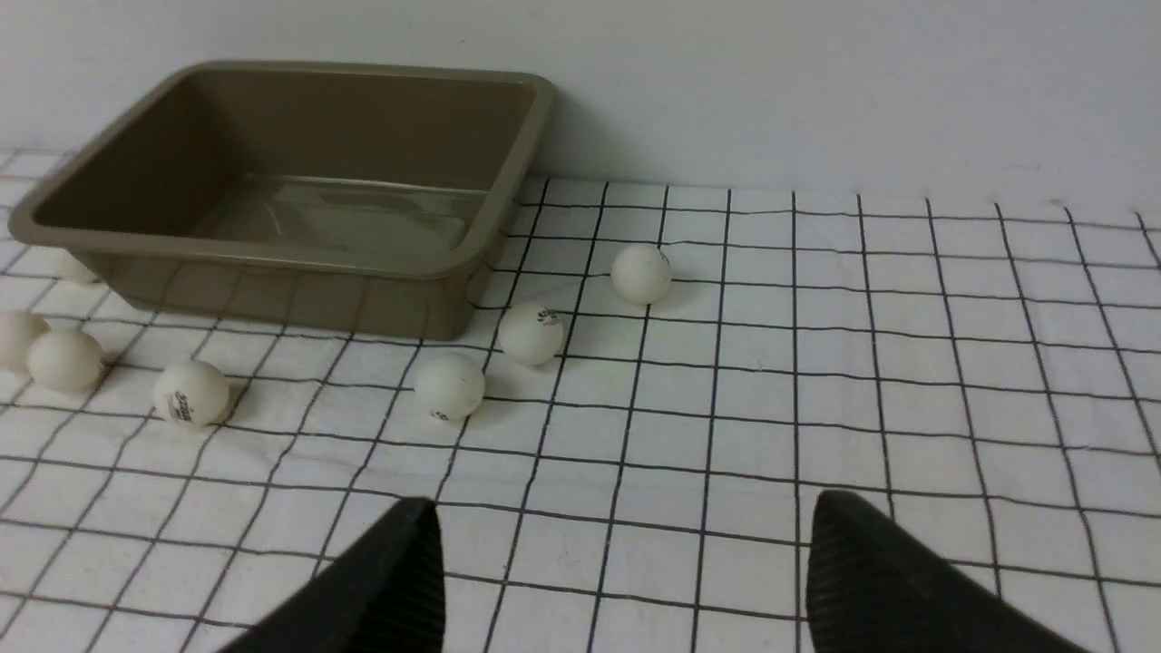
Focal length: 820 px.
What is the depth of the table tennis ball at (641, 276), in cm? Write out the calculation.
True size ≈ 3.9 cm
Edge pixels: (641, 244), (641, 304)
Size in pixels = 304 - 244 = 60 px
Depth = focal length * true size / size in pixels = 820 * 3.9 / 60 = 53.3 cm
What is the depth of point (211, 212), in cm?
65.0
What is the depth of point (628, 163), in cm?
63.9
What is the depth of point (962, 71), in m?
0.540
